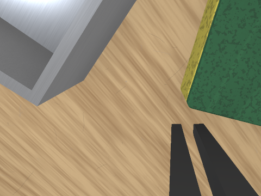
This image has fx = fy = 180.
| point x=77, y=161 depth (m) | 0.170 |
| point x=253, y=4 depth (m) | 0.079 |
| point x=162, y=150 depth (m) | 0.155 |
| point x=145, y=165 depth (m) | 0.162 |
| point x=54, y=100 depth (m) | 0.154 |
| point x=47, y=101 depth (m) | 0.155 |
